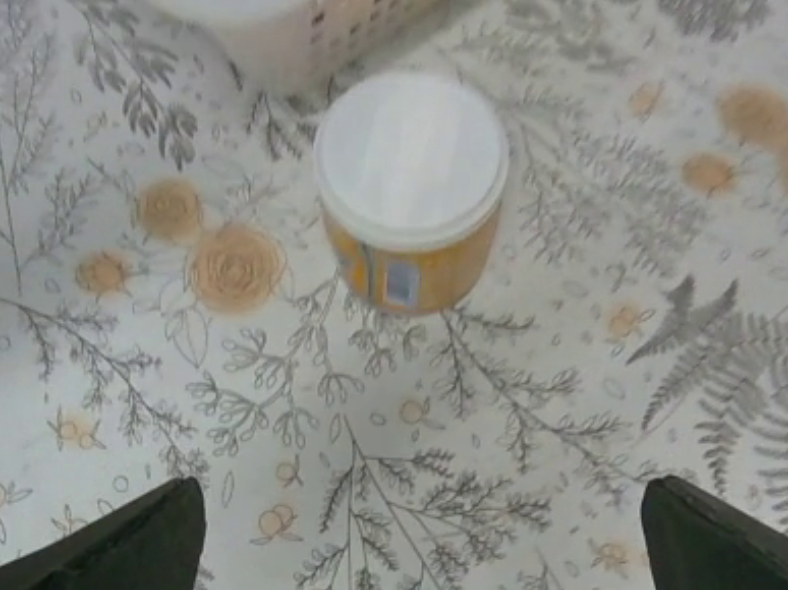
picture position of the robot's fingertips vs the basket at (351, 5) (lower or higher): Lower.
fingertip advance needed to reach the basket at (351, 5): 0.224 m.
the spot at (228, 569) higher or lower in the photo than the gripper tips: Lower.
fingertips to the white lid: 0.153 m.
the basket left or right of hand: Left.
